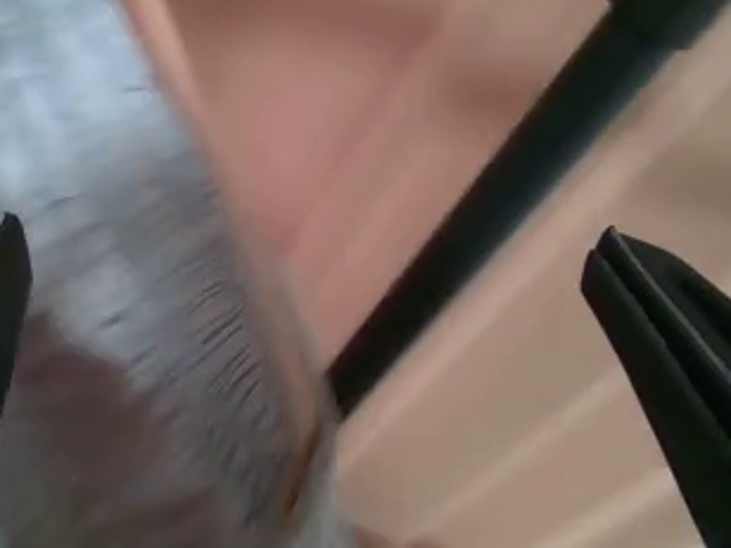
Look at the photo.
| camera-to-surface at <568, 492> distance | 90.0 cm |
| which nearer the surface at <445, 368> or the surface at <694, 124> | the surface at <694, 124> |
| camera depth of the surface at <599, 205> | 53.7 cm |
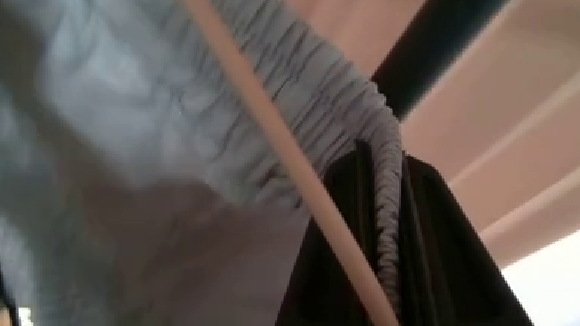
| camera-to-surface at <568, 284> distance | 88.4 cm |
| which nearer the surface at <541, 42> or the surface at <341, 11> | the surface at <341, 11> |
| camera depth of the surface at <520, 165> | 69.9 cm |
